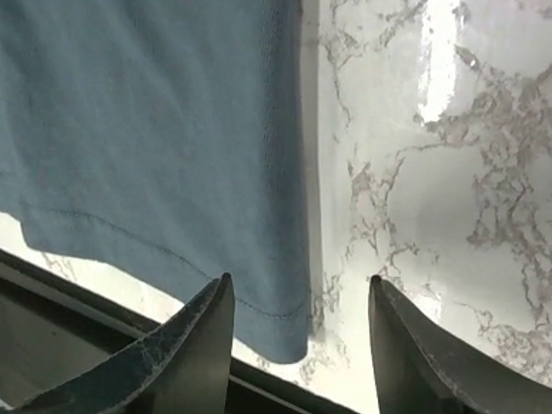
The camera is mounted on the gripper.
Question: What depth would a depth sensor at the camera report for the spot at pixel (498, 376)?
Answer: around 80 mm

Question: What's the distance between the spot at pixel (217, 50) and the spot at pixel (310, 397)?
Answer: around 133 mm

Question: What depth does the camera see the spot at pixel (335, 49) at?
Answer: around 144 mm

Question: If I drew a straight line from the spot at pixel (434, 301) to the spot at pixel (335, 49), how long would it be?
Answer: around 76 mm

Question: In this image, which is closer: the spot at pixel (163, 406) or the spot at pixel (384, 89)?
Answer: the spot at pixel (163, 406)

